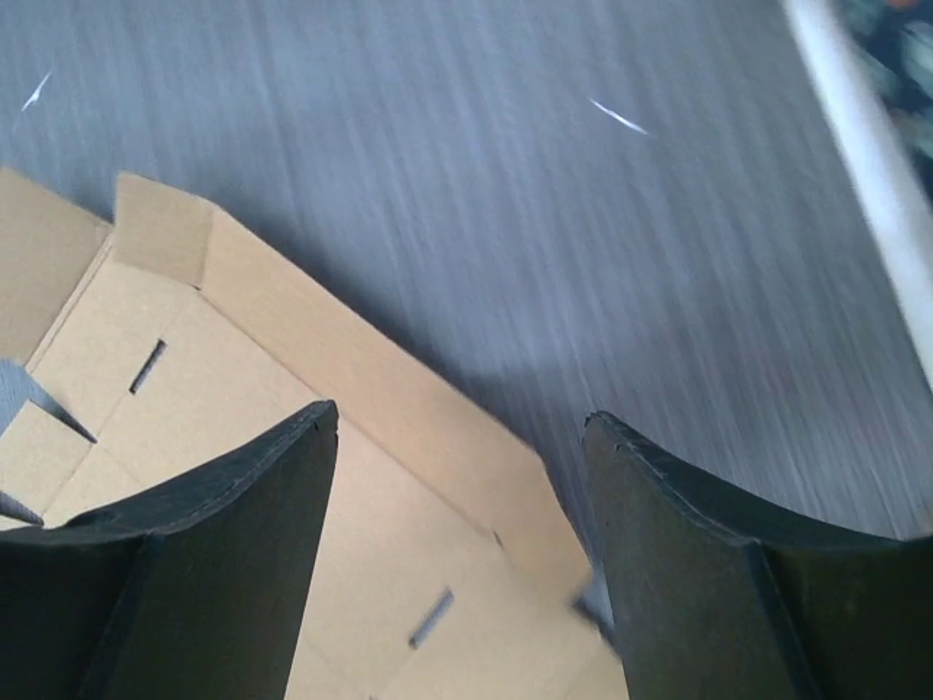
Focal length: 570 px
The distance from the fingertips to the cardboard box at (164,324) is 19.1cm.
